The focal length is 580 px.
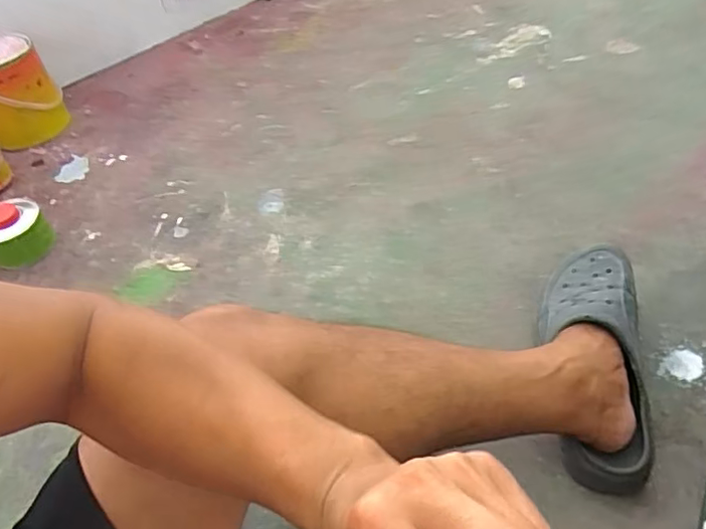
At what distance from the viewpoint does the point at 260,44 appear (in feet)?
4.37

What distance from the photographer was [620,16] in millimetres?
1281

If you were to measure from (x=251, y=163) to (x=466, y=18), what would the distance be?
2.126 ft

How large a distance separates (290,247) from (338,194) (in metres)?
0.14

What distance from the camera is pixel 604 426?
0.58 m

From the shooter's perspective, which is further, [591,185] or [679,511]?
[591,185]

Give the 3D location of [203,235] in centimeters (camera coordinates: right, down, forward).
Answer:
(-24.0, -4.7, 92.8)

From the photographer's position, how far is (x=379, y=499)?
229 millimetres

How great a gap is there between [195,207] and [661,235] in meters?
0.72

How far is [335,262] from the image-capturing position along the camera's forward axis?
0.85 metres

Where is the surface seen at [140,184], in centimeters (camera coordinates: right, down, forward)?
(-37.7, -14.2, 101.9)

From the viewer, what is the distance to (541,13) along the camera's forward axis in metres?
1.32

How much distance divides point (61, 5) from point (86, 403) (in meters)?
1.20

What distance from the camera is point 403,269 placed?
0.83 meters

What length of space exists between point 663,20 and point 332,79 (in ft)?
2.40

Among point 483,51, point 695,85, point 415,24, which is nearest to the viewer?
point 695,85

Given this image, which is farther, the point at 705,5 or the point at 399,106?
the point at 705,5

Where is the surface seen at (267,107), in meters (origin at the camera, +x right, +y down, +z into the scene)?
(-0.174, -0.318, 1.160)

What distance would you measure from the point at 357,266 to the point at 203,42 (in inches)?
32.59

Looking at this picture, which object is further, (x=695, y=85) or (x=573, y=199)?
(x=695, y=85)

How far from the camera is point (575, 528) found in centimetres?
58.2

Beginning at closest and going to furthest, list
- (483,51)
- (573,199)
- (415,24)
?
(573,199) < (483,51) < (415,24)

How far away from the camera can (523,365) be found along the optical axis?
0.57 m
